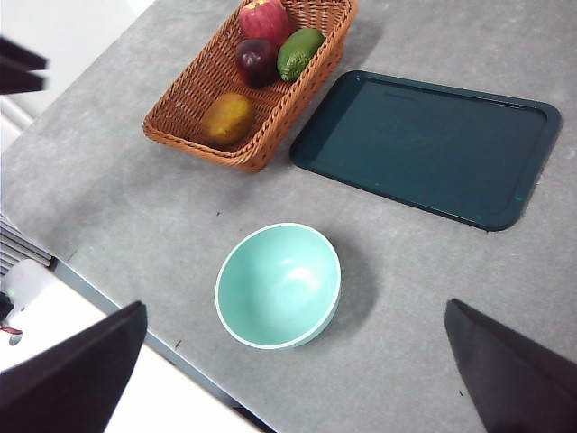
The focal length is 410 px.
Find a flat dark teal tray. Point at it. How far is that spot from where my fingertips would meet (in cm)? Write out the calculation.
Where the fingertips would meet: pixel (299, 312), depth ≈ 12.3 cm
Flat dark teal tray: pixel (424, 145), depth ≈ 45.4 cm
Forward = object depth − fingertip depth = 45.4 − 12.3 = 33.1 cm
Right of the fingertips ≈ 14.2 cm
Down from the fingertips ≈ -10.7 cm
Total distance = √(forward² + right² + down²) = √(33.1² + 14.2² + (-10.7)²) = 37.6 cm
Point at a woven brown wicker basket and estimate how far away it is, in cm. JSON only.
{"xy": [297, 76], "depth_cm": 53.0}
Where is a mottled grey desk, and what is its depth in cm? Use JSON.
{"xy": [136, 207], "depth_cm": 54.9}
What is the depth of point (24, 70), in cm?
34.5
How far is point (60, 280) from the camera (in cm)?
52.3
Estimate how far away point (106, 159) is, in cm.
62.4
